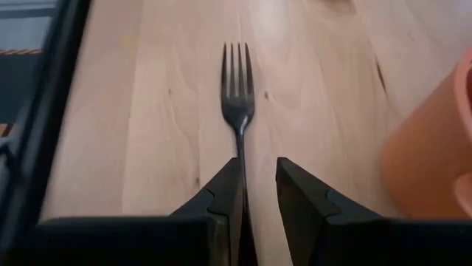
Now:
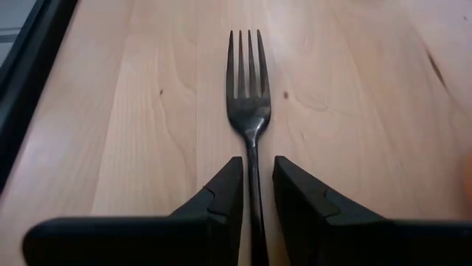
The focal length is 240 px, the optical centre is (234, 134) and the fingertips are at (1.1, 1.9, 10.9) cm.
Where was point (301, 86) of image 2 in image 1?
[278, 86]
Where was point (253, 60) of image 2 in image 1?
[241, 66]
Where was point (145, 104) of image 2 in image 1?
[158, 103]
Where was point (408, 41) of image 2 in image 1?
[363, 50]
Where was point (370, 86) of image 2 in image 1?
[330, 88]
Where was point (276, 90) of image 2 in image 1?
[259, 90]
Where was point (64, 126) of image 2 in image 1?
[95, 122]
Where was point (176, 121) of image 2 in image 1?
[183, 116]
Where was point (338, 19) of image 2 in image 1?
[310, 29]
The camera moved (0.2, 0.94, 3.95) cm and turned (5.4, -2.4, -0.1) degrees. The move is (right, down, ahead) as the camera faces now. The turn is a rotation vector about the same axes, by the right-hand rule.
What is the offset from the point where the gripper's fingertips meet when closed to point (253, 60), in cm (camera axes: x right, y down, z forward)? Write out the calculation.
Match in image 1: (241, 66)
Lens distortion: small
Corrected for the turn = (241, 66) rotated by (-5.4, 2.4, 0.1) degrees = (251, 90)
Shift in y = 90 - 60 = 30 px
Pixels from centre = 90 - 134 = -44 px
Depth = (focal length * move down - pixels from centre * move ahead) / shift = (240 * 0.94 - (-44) * 3.95) / 30 = (225.6 - (-173.8)) / 30 = 399.4 / 30 = 13.3 cm
Right of the camera = (x - centre x) * depth / focal length = (253 - 234) * 13.3 / 240 = 1.1 cm
Down from the camera = (y - centre y) * depth / focal length = (60 - 134) * 13.3 / 240 = -4.1 cm
Offset = (right, down, depth) - fingertips = (1.1, -4.1, 13.3) - (1.1, 1.9, 10.9) = (0.0, -6.0, 2.4) cm
Would the fingertips close on that exact spot? no
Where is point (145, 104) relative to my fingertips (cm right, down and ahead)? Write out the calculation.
Match in image 1: (158, 103)
Lens distortion: small
Corrected for the turn = (158, 103) rotated by (-5.4, 2.4, 0.1) degrees = (169, 126)
Shift in x = 169 - 145 = 24 px
Pixels from centre = 169 - 234 = -65 px
Depth = (focal length * move right - pixels from centre * move ahead) / shift = (240 * 0.2 - (-65) * 3.95) / 24 = (48 - (-256.75)) / 24 = 304.75 / 24 = 12.7 cm
Right of the camera = (x - centre x) * depth / focal length = (145 - 234) * 12.7 / 240 = -4.7 cm
Down from the camera = (y - centre y) * depth / focal length = (104 - 134) * 12.7 / 240 = -1.6 cm
Offset = (right, down, depth) - fingertips = (-4.7, -1.6, 12.7) - (1.1, 1.9, 10.9) = (-5.8, -3.5, 1.8) cm
Would the fingertips close on that exact spot? no
